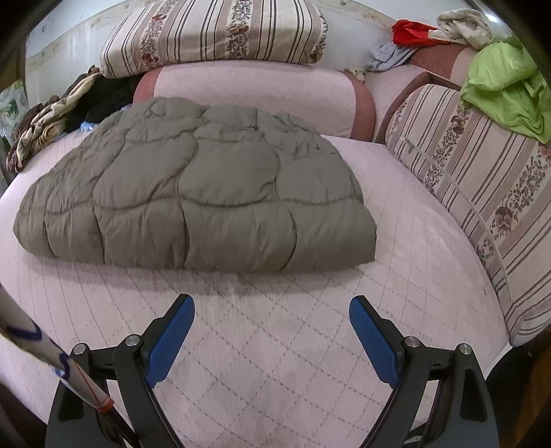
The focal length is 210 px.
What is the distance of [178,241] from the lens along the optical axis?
0.173 metres

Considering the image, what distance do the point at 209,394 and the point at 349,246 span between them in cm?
19.7

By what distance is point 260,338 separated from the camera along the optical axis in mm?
185

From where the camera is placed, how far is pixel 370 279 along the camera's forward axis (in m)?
0.246

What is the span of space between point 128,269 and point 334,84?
0.711m

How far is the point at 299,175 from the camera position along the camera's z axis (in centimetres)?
22.1

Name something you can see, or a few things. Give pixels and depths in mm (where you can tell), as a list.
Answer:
- striped pillow (213, 30)
- pink quilted bed (276, 362): 171 mm
- grey quilted coat (193, 193): 175 mm
- pink bolster (255, 93): 496 mm

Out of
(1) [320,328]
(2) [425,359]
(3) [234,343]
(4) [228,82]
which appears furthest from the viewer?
(4) [228,82]

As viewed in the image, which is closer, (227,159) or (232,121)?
(227,159)

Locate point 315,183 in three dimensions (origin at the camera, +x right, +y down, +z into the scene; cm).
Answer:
(4.6, -5.8, 21.7)

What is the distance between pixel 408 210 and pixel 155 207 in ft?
1.429

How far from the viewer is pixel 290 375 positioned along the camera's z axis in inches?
6.41

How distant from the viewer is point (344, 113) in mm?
555

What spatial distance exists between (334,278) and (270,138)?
0.203m

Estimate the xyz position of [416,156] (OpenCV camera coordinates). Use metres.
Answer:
(0.425, -0.241, 0.484)

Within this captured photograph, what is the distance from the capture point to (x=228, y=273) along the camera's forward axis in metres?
0.231

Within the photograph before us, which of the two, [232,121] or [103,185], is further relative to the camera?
[232,121]

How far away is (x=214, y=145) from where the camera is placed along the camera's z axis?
0.213 meters
